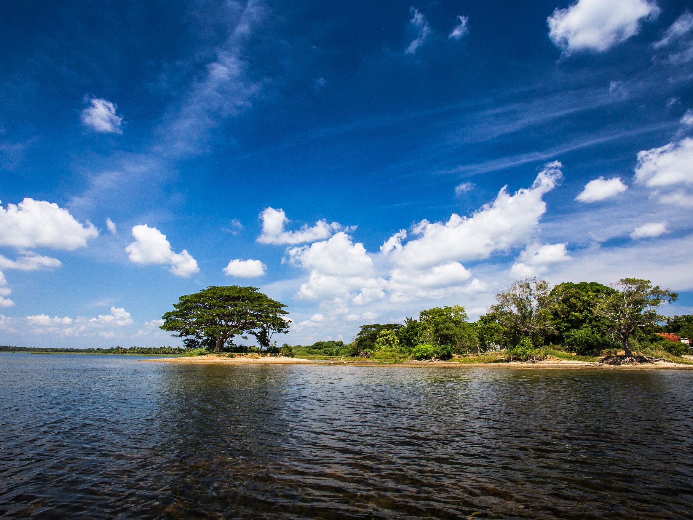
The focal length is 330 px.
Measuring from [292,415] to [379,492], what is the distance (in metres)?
9.79

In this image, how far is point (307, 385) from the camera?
30.9 metres

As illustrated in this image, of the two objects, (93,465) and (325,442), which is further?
(325,442)

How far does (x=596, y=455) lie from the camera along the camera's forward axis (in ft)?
37.9

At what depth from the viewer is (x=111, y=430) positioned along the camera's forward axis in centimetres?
1382

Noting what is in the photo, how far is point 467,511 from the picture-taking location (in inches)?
294

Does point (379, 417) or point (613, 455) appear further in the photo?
point (379, 417)

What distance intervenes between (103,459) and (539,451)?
575 inches

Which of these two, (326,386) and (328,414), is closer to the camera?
(328,414)

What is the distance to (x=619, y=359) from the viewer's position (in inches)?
2179

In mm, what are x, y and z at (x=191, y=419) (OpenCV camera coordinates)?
(-7625, 7848, 15964)

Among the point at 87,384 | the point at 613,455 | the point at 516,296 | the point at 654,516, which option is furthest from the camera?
the point at 516,296

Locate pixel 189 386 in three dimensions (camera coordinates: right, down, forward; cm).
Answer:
(-1355, 1100, 2803)

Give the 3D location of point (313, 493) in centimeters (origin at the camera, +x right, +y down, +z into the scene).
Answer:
(-83, 579, 819)

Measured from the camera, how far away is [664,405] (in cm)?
2059

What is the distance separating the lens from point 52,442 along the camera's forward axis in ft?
39.7

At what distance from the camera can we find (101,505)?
7401mm

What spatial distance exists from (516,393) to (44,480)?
26.4m

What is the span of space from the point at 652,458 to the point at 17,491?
18.6 metres

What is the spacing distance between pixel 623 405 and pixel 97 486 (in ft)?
84.2

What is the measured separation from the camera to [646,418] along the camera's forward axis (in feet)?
56.1

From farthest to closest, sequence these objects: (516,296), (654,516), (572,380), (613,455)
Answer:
1. (516,296)
2. (572,380)
3. (613,455)
4. (654,516)

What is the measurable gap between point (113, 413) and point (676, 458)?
2405cm
